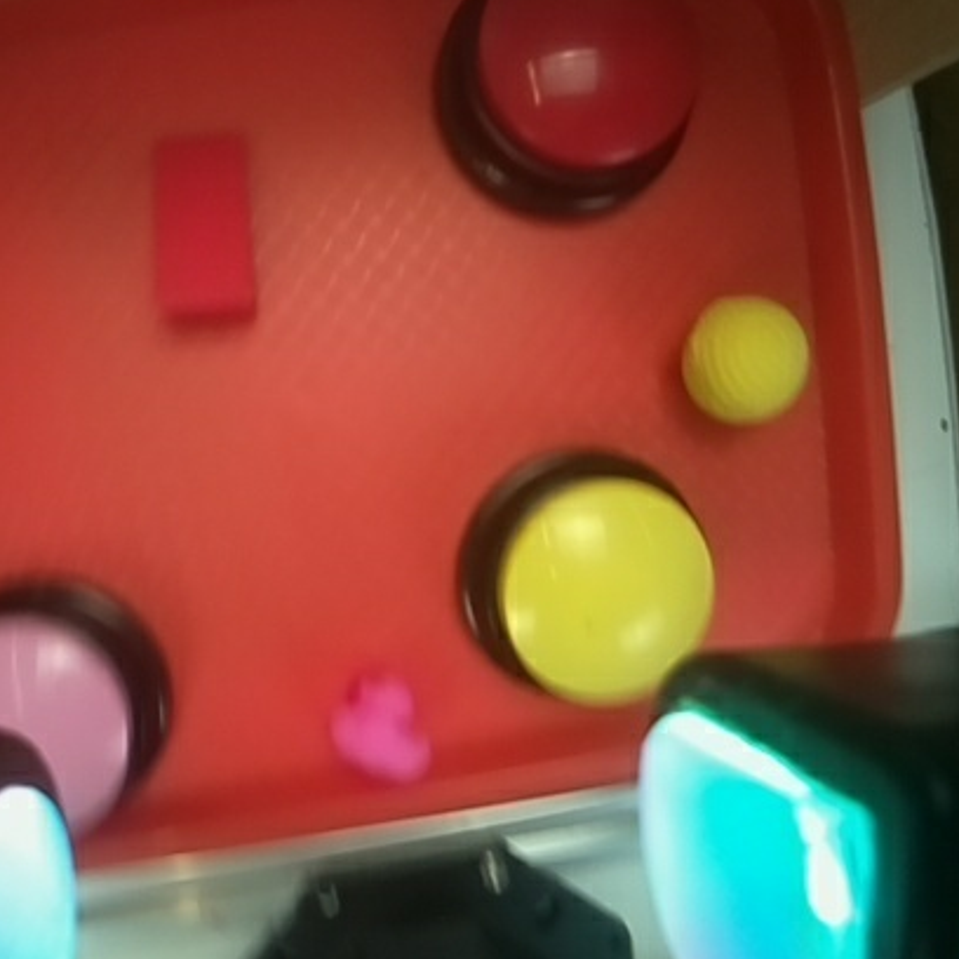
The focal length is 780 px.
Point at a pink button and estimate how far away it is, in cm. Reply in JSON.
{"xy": [24, 675], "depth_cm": 22.9}
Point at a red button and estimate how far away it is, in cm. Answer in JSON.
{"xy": [584, 36], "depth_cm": 21.7}
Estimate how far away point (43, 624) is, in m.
0.232
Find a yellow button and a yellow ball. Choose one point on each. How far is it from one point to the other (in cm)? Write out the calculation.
Yellow button: at (605, 581), depth ≈ 23.5 cm
Yellow ball: at (746, 360), depth ≈ 23.3 cm
Difference in the image plane ≈ 8.0 cm
Depth difference = 23.5 - 23.3 = 0.2 cm
Straight-line distance = √(difference in the image plane² + depth difference²) = √(8.0² + 0.2²) = 8.0 cm
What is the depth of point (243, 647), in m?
0.265
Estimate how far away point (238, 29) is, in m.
0.245
